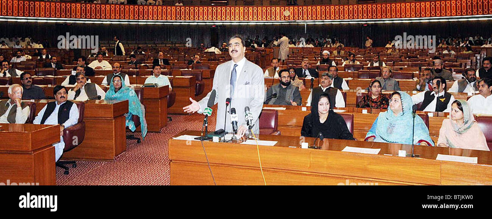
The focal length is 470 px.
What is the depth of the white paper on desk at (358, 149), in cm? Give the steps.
Edge pixels: (343, 148), (379, 151)
Actual span across the line of sight: about 25.9 cm
Span in pixels = sqrt((379 - 343)^2 + (151 - 148)^2) = 36 px
Depth = focal length * actual span / span in pixels = 470 * 25.9 / 36 = 338.1 cm
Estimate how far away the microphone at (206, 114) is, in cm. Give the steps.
Edge pixels: (215, 90), (200, 140)
Actual span across the line of sight: about 40.4 cm
Span in pixels = sqrt((215 - 200)^2 + (140 - 90)^2) = 52 px
Depth = focal length * actual span / span in pixels = 470 * 40.4 / 52 = 365.2 cm
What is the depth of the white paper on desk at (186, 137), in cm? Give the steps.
Edge pixels: (172, 138), (199, 140)
Actual span across the line of sight: about 20.8 cm
Span in pixels = sqrt((199 - 172)^2 + (140 - 138)^2) = 27 px
Depth = focal length * actual span / span in pixels = 470 * 20.8 / 27 = 362.1 cm
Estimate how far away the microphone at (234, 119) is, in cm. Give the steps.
Edge pixels: (233, 107), (235, 134)
Actual span across the line of sight: about 18.9 cm
Span in pixels = sqrt((235 - 233)^2 + (134 - 107)^2) = 27 px
Depth = focal length * actual span / span in pixels = 470 * 18.9 / 27 = 329.0 cm
